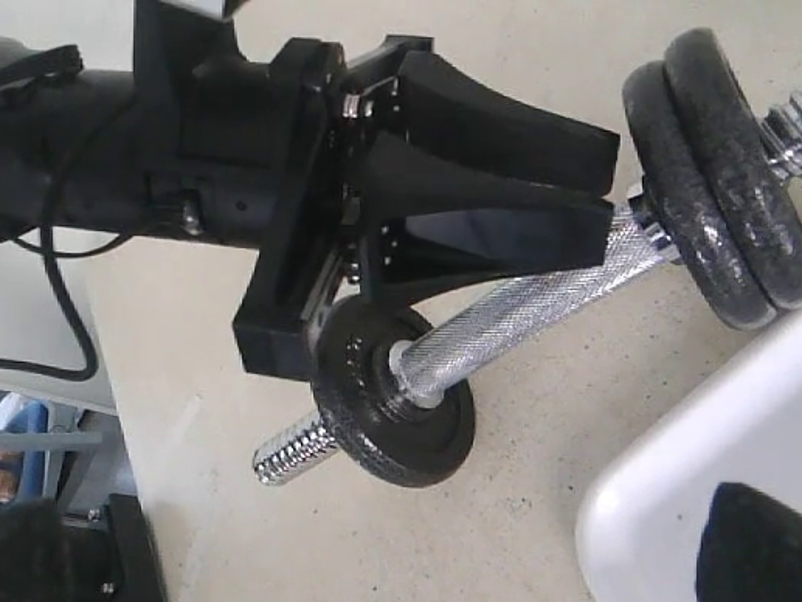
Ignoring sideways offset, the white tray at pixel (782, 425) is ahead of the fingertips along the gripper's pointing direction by 12.8 cm.
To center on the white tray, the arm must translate right.
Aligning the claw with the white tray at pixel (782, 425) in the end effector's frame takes 13.4 cm to the right and 4.3 cm down.
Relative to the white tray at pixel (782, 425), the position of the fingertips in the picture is lower.
